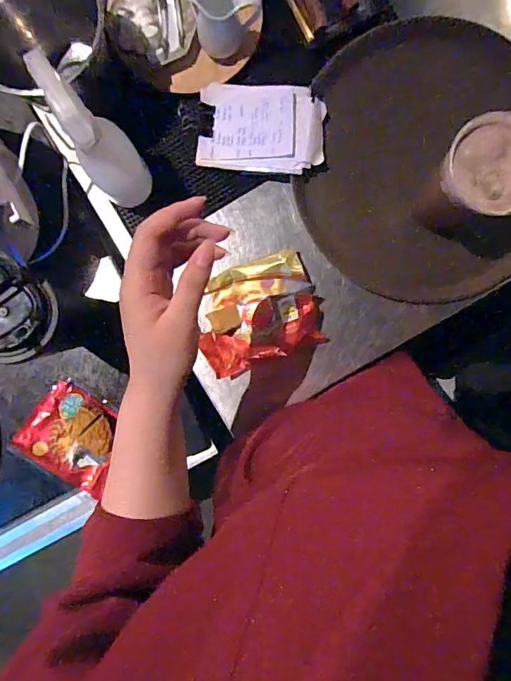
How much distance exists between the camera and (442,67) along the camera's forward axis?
0.564 meters

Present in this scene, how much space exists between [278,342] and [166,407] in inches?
10.57

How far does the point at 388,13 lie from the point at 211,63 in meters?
0.239

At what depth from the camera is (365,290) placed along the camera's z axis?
1.937 feet

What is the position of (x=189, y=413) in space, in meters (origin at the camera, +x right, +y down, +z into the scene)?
(-0.089, 0.099, 0.587)

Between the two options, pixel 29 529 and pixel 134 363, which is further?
pixel 29 529

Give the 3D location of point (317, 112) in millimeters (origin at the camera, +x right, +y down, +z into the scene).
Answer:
(77, -284, 537)

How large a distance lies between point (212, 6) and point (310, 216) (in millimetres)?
260

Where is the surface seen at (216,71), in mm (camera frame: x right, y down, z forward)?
(-51, -348, 559)

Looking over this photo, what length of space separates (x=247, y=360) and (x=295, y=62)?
1.308 ft

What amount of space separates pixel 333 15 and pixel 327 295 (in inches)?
14.06

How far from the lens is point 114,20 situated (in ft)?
1.723

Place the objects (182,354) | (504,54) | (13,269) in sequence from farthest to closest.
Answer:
(504,54) → (13,269) → (182,354)

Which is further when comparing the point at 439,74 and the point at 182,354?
the point at 439,74

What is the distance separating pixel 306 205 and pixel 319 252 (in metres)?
0.064

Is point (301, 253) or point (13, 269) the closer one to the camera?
point (13, 269)

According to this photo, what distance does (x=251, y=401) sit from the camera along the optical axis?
58.6cm

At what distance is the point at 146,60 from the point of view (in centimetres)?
54.2

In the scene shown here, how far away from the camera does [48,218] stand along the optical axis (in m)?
0.567

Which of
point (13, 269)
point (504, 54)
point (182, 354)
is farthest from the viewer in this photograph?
point (504, 54)

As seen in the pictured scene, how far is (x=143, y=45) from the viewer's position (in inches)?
21.20

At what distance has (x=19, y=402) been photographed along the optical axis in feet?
1.942

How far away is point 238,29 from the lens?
1.782 ft
